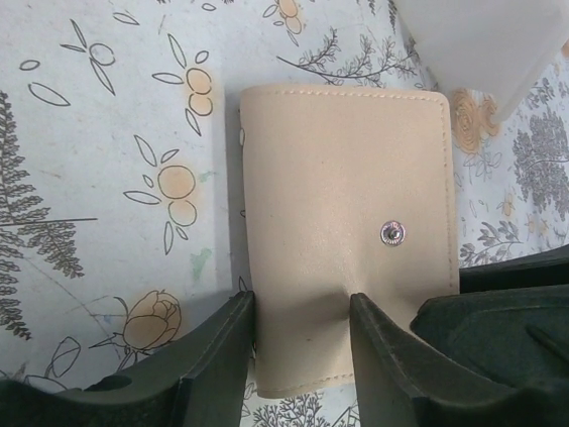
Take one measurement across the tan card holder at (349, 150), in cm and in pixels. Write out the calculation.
True size ≈ 7.7 cm
Edges: (248, 243), (455, 230)
Apparent size = √((455 - 248)² + (243 - 230)²) = 207 px
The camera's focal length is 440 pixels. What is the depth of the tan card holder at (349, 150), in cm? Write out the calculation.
Distance = focal length · true size / apparent size = 440 · 7.7 / 207 = 16.4 cm
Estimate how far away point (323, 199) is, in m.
0.15
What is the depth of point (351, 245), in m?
0.15
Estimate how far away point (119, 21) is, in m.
0.13
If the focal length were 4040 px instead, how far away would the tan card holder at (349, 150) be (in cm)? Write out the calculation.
Distance = focal length · true size / apparent size = 4040 · 7.7 / 207 = 150.3 cm
